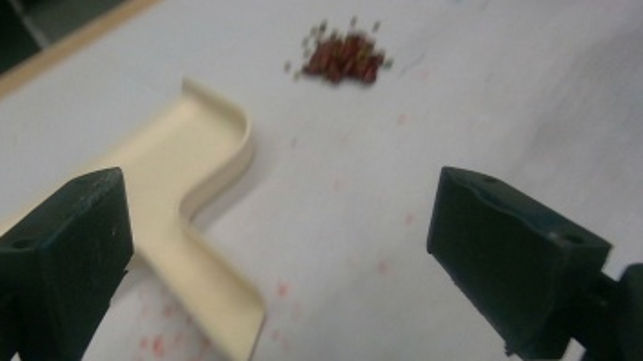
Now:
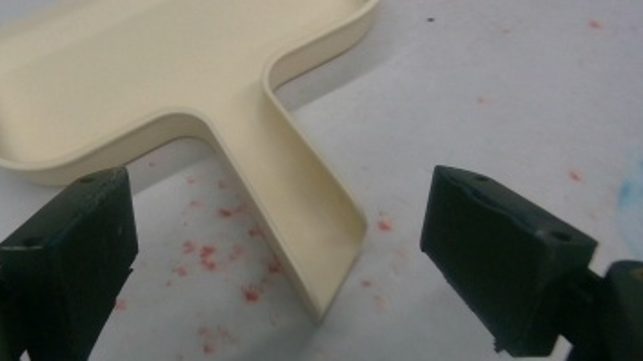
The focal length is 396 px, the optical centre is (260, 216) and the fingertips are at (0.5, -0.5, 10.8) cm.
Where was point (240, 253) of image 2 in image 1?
[181, 338]
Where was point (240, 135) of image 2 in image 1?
[173, 252]
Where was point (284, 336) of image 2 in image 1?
out of view
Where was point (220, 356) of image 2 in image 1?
out of view
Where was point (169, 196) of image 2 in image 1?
[126, 309]
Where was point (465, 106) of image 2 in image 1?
[328, 194]
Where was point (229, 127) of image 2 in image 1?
[165, 248]
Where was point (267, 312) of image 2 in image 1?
out of view
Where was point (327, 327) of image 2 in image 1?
out of view
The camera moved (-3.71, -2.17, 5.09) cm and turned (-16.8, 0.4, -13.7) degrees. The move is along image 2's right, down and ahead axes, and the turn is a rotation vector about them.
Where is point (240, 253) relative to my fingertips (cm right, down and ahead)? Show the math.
In image 1: (181, 338)
Lens distortion: small
With the camera's turn undone = (181, 338) rotated by (16.8, -0.4, 13.7) degrees = (169, 198)
Disparity in x = 169 - 240 = -71 px
Pixels from centre = 169 - 260 = -91 px
Depth = (focal length * move right - pixels from centre * move ahead) / disparity = (396 * (-3.71) - (-91) * 5.09) / (-71) = (-1469.16 - (-463.19)) / (-71) = -1005.97 / (-71) = 14.2 cm
Right of the camera = (x - centre x) * depth / focal length = (240 - 260) * 14.2 / 396 = -0.7 cm
Down from the camera = (y - centre y) * depth / focal length = (253 - 216) * 14.2 / 396 = 1.3 cm
Offset = (right, down, depth) - fingertips = (-0.7, 1.3, 14.2) - (0.5, -0.5, 10.8) = (-1.2, 1.8, 3.4) cm
Would closing now pinch that exact spot? no
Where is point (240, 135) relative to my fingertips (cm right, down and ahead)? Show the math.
In image 1: (173, 252)
Lens distortion: small
With the camera's turn undone = (173, 252) rotated by (16.8, -0.4, 13.7) degrees = (176, 113)
Disparity in x = 176 - 240 = -64 px
Pixels from centre = 176 - 260 = -84 px
Depth = (focal length * move right - pixels from centre * move ahead) / disparity = (396 * (-3.71) - (-84) * 5.09) / (-64) = (-1469.16 - (-427.56)) / (-64) = -1041.6 / (-64) = 16.3 cm
Right of the camera = (x - centre x) * depth / focal length = (240 - 260) * 16.3 / 396 = -0.8 cm
Down from the camera = (y - centre y) * depth / focal length = (135 - 216) * 16.3 / 396 = -3.3 cm
Offset = (right, down, depth) - fingertips = (-0.8, -3.3, 16.3) - (0.5, -0.5, 10.8) = (-1.3, -2.8, 5.5) cm
Would closing now pinch that exact spot? no
